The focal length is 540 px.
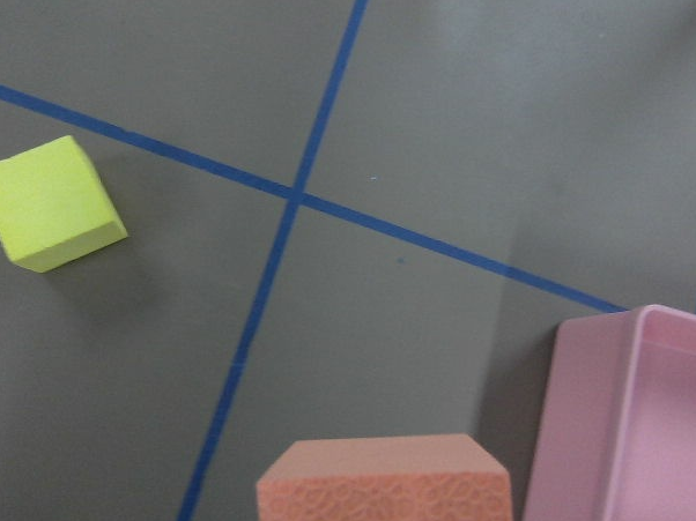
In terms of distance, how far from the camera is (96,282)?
1.242 feet

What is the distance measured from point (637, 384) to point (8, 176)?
498 millimetres

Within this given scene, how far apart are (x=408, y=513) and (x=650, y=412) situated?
1.349 ft

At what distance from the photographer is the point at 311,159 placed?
1.409 feet

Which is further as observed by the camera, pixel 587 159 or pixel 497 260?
pixel 587 159

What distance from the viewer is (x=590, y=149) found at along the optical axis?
0.50 m

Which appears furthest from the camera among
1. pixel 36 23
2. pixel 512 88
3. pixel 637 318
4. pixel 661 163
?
pixel 661 163

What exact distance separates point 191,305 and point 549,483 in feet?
0.97

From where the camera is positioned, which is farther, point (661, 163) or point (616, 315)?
point (661, 163)

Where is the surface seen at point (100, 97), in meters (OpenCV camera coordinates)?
(-0.185, -0.121, 0.401)

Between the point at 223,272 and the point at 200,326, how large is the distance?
4.3 centimetres

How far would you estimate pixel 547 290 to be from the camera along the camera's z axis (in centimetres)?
46.8

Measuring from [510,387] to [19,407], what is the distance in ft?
1.21

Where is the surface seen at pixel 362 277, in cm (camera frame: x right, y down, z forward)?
(1.1, 1.4, 42.6)

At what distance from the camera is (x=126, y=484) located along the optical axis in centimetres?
36.6

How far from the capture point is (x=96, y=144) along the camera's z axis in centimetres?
39.5

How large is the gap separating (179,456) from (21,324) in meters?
0.14

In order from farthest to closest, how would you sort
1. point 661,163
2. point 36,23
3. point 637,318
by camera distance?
point 661,163 → point 36,23 → point 637,318

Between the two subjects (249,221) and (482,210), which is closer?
(249,221)

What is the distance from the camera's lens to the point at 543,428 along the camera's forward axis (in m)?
0.43

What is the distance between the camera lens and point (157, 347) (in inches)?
15.06

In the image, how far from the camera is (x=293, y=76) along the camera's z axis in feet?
1.44

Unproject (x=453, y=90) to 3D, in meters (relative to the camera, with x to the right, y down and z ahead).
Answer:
(0.092, -0.147, 0.467)
